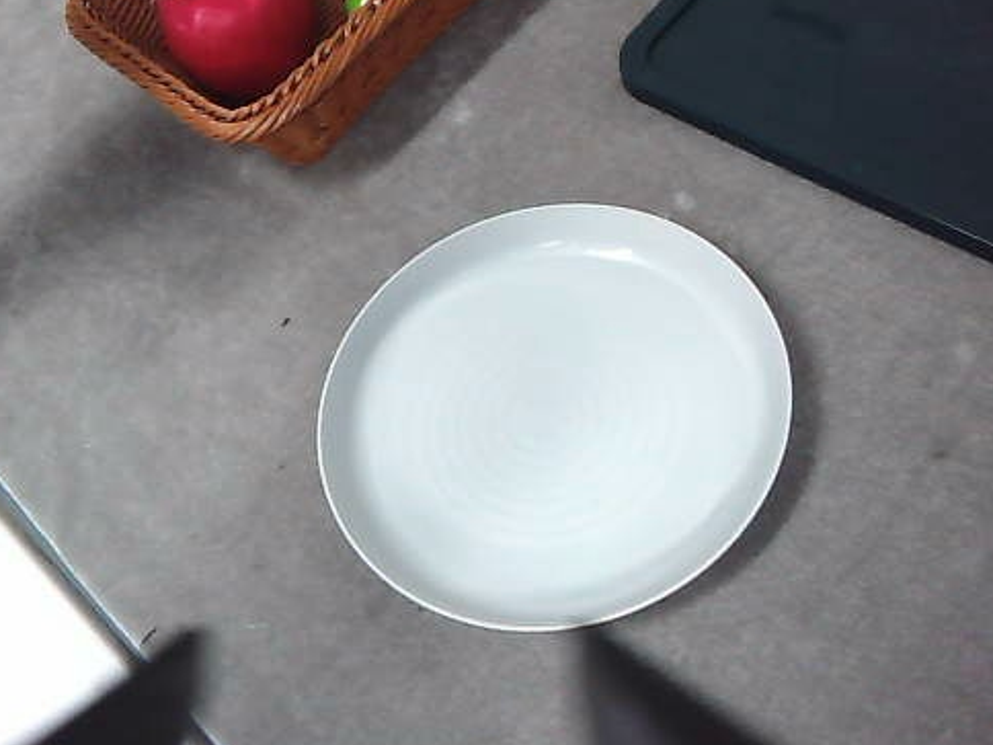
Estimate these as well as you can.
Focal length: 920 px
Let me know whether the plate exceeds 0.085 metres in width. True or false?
true
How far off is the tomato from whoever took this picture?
0.44 metres
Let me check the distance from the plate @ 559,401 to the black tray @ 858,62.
0.19 metres
